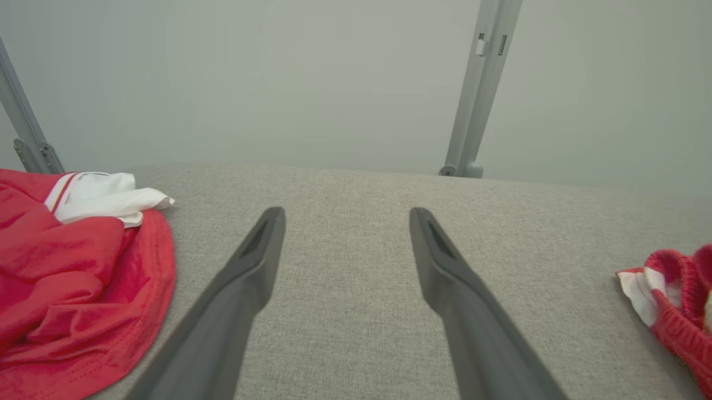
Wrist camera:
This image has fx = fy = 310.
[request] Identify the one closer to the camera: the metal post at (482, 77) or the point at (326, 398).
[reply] The point at (326, 398)
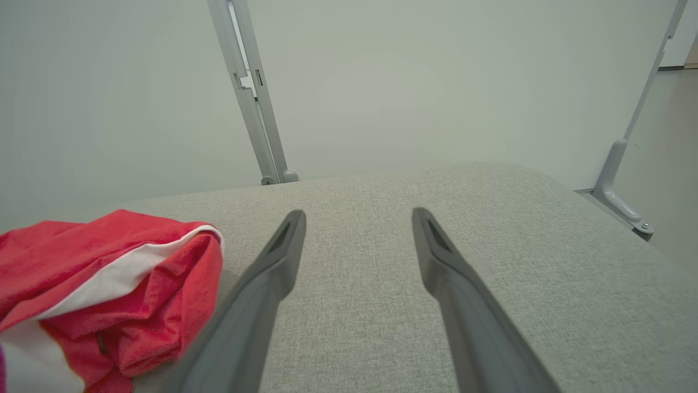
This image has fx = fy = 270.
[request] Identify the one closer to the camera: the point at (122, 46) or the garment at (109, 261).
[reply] The garment at (109, 261)
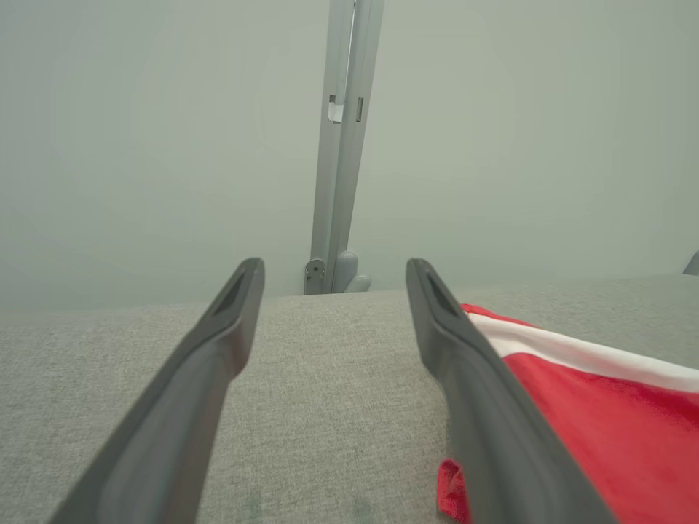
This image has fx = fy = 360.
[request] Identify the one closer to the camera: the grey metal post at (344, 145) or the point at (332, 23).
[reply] The point at (332, 23)
